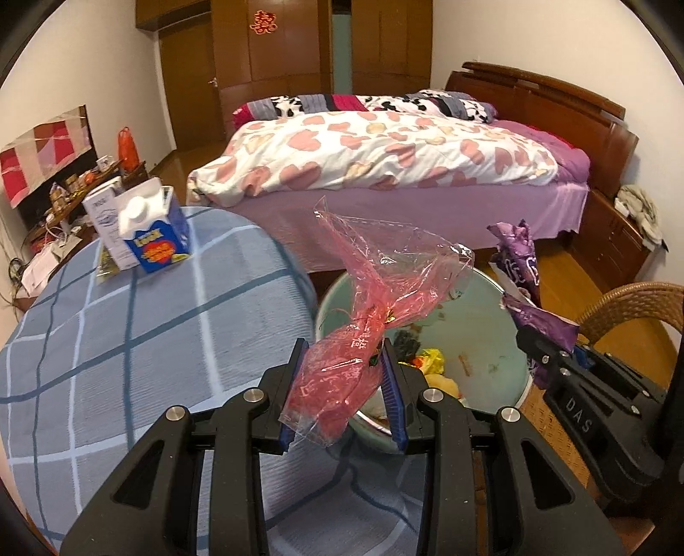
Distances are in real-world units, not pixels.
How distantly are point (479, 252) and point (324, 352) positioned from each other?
49.06 inches

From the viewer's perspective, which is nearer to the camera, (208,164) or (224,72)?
(208,164)

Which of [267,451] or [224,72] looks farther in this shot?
[224,72]

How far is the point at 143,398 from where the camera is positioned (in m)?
0.171

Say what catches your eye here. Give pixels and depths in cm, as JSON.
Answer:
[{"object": "table", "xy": [128, 334], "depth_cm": 22.1}, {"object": "bin", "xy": [492, 342], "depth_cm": 27.9}, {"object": "red wrapper", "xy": [364, 342], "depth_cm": 10.9}]

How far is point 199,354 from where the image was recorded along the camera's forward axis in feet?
0.668

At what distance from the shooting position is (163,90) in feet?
7.555

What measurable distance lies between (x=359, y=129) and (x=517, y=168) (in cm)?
64.4

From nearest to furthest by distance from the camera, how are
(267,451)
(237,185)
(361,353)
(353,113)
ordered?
(267,451) → (361,353) → (237,185) → (353,113)

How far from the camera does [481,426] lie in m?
0.063

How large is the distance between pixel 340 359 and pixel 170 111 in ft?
14.006

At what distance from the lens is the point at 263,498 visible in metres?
0.123

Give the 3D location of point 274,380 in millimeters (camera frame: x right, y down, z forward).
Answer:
(-24, 34, 85)

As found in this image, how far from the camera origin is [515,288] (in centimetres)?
17.2

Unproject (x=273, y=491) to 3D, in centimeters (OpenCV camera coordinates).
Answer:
(-4.5, 13.8, 12.8)

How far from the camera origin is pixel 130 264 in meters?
0.296

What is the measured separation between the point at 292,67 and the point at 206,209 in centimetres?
305.2

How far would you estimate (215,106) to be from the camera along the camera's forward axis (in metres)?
2.734
